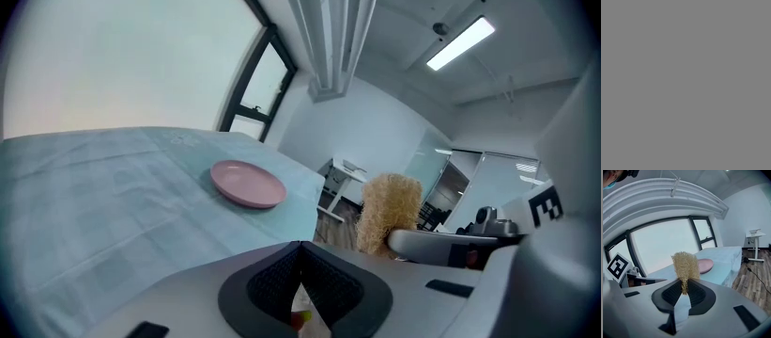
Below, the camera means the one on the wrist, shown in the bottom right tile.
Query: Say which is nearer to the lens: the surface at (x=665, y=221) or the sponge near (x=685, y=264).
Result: the sponge near (x=685, y=264)
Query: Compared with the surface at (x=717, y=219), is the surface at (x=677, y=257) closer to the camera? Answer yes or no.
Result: yes
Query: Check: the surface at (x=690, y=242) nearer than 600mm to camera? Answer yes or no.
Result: no
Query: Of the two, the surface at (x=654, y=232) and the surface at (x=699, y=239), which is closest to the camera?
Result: the surface at (x=654, y=232)
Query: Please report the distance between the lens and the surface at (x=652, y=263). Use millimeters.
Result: around 972mm
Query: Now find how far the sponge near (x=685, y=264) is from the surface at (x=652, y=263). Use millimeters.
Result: around 1197mm
